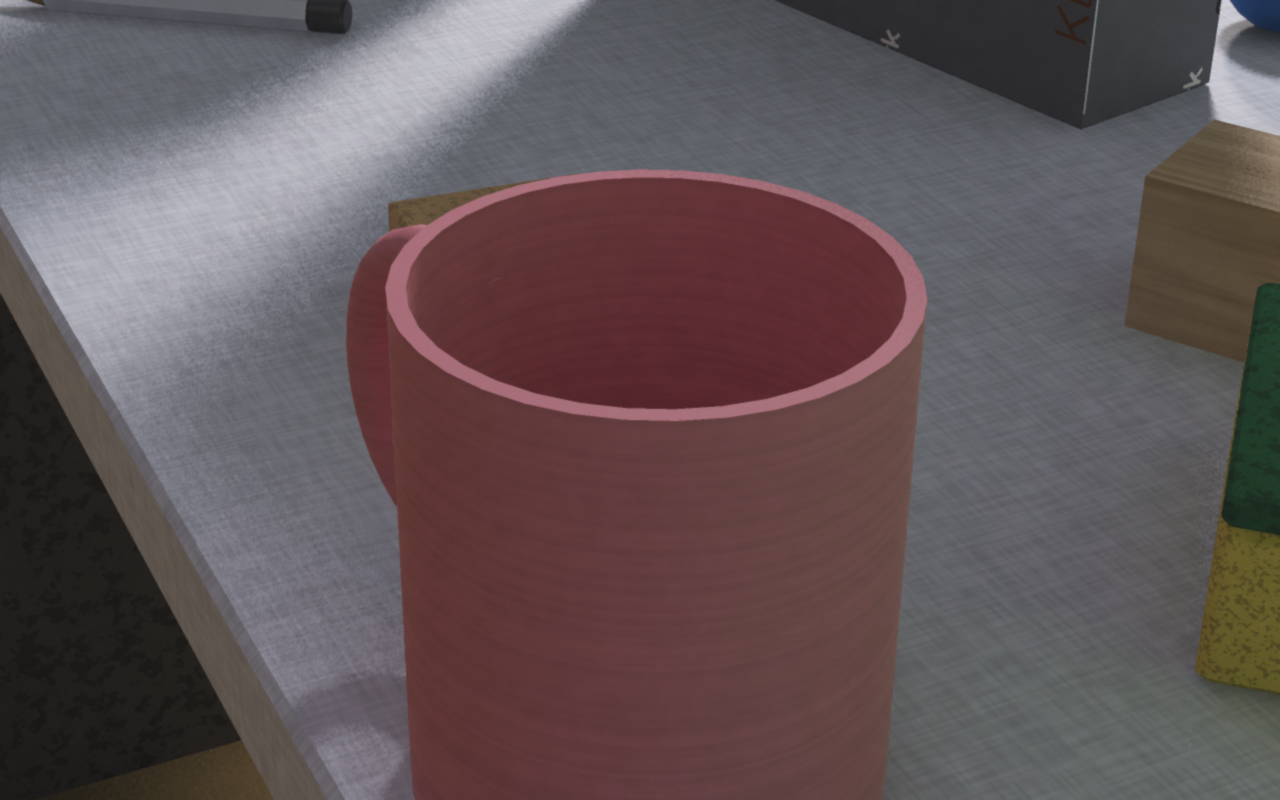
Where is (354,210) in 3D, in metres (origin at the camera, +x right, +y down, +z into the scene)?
(-0.072, -0.048, 0.561)

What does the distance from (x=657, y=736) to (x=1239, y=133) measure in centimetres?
26.0

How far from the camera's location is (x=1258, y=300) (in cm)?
43.9

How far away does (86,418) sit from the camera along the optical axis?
50.2 cm

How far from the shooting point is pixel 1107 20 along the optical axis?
1.956ft

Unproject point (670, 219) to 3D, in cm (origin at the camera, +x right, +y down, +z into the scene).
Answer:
(0.5, -3.0, 36.6)

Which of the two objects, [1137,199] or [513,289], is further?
[1137,199]

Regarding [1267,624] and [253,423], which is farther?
[253,423]

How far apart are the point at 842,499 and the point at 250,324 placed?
0.229m

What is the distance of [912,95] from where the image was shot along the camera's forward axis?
0.630m

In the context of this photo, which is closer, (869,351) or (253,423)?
(869,351)

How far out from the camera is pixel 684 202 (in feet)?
1.195

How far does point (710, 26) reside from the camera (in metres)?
0.675

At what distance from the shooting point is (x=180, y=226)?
552mm

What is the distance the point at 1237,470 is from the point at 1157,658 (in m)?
0.041

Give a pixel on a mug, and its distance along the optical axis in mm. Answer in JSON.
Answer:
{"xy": [644, 528], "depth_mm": 305}

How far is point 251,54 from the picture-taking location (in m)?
0.651

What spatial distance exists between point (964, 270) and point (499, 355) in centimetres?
19.8
